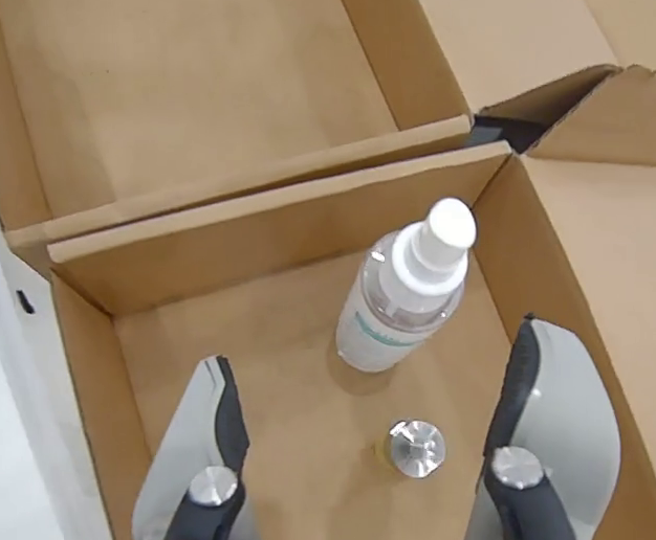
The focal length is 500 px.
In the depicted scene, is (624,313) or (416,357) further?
(416,357)

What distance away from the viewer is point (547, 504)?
0.243 feet

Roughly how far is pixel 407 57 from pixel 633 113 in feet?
0.409

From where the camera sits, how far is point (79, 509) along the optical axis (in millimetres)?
155

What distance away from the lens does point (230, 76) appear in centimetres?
32.7

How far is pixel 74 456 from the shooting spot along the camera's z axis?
16.4 cm

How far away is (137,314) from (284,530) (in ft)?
0.441

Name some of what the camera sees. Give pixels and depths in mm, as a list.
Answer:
- spray bottle [406, 300]: 173 mm

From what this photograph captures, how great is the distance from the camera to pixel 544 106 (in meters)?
0.244

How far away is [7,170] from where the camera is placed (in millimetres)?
238

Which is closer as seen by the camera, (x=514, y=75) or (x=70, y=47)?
(x=514, y=75)

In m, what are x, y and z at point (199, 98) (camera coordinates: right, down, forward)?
(-0.076, -0.097, 0.320)

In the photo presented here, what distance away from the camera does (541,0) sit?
1.178 feet

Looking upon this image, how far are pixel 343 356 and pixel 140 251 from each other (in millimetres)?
107

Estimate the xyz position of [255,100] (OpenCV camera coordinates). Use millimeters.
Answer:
(-44, -98, 323)

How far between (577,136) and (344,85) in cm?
14.8

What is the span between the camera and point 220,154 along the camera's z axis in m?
0.308

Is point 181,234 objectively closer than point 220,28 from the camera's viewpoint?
Yes
